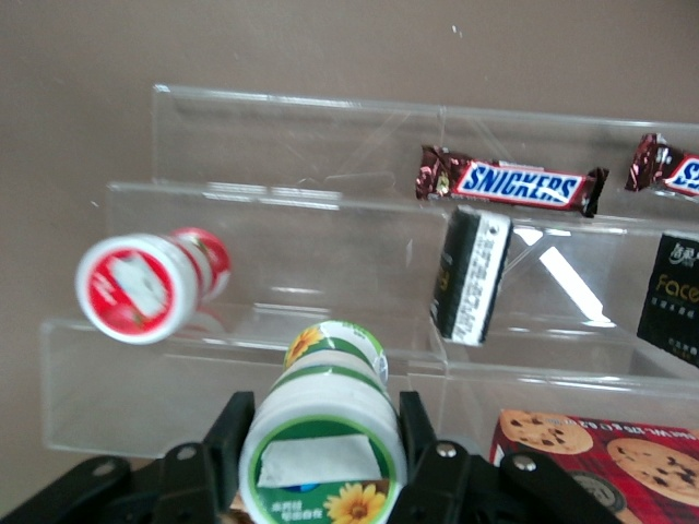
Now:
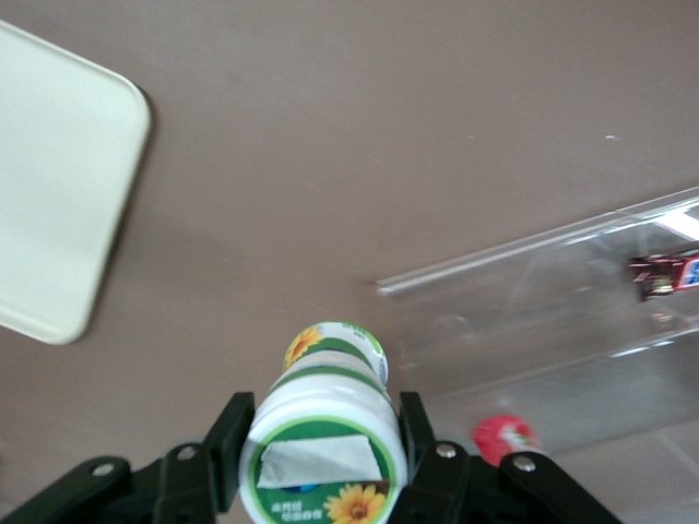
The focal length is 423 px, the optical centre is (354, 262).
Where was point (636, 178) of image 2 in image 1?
[469, 84]
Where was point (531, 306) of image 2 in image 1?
[322, 180]
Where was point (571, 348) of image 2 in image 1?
[349, 244]
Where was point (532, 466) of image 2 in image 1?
on the gripper
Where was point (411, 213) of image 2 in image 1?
[231, 28]
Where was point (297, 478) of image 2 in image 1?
moved
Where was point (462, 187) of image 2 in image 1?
[292, 21]
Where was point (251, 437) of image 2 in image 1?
moved
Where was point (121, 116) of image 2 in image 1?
out of view
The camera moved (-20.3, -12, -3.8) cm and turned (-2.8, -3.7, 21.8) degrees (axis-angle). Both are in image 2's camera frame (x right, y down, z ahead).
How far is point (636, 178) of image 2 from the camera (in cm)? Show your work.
In image 1: (469, 84)
Lens distortion: small
With the camera's turn undone = (469, 84) rotated by (2.8, 3.7, -21.8) degrees = (419, 20)
Shift in x = 419 - 636 = -217 px
Pixels from centre = 419 - 354 = 65 px
Depth = (focal length × move right - pixels from centre × move ahead) / shift = (423 × (-20.3) - 65 × (-3.8)) / (-217) = (-8586.9 - (-247)) / (-217) = -8339.9 / (-217) = 38.4 cm
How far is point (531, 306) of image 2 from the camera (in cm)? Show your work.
In image 1: (322, 180)
Lens distortion: small
With the camera's turn undone = (322, 180) rotated by (2.8, 3.7, -21.8) degrees = (316, 172)
Shift in x = 316 - 531 = -215 px
Pixels from centre = 316 - 354 = -38 px
Depth = (focal length × move right - pixels from centre × move ahead) / shift = (423 × (-20.3) - (-38) × (-3.8)) / (-215) = (-8586.9 - 144.4) / (-215) = -8731.3 / (-215) = 40.6 cm
